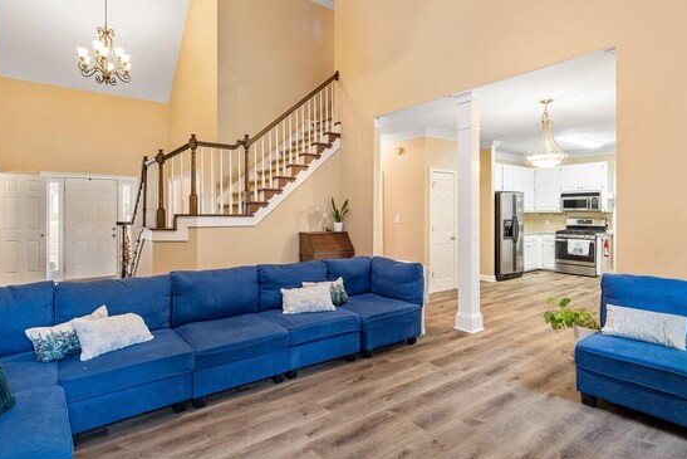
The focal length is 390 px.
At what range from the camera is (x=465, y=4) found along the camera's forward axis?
4.38 meters

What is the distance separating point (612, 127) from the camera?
21.2 feet

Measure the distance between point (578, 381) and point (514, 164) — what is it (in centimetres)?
712

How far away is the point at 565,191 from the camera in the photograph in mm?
8894

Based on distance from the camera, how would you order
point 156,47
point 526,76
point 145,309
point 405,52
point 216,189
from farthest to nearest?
point 156,47 → point 216,189 → point 405,52 → point 526,76 → point 145,309

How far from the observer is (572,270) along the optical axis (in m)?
8.76

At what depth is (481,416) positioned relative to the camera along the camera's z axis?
2706 millimetres

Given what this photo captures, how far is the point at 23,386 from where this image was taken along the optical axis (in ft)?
6.79

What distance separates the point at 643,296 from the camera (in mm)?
2953

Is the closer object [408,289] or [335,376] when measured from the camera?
[335,376]

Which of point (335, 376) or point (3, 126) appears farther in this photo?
point (3, 126)

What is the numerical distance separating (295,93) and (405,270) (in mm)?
4798

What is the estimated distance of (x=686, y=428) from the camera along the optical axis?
2582 mm

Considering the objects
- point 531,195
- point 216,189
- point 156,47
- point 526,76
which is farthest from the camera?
point 531,195

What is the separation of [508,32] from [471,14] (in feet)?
1.83

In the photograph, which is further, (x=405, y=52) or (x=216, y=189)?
(x=216, y=189)

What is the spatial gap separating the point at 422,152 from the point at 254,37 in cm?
364

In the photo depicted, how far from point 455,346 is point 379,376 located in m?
1.16

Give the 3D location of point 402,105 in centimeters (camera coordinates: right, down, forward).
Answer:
(79, -167, 520)

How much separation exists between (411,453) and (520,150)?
784 cm

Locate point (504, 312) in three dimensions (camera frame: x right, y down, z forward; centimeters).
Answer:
(224, 116, 546)

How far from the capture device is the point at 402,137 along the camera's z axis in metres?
6.98

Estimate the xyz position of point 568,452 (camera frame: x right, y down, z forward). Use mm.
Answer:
(1328, 1315, 2324)
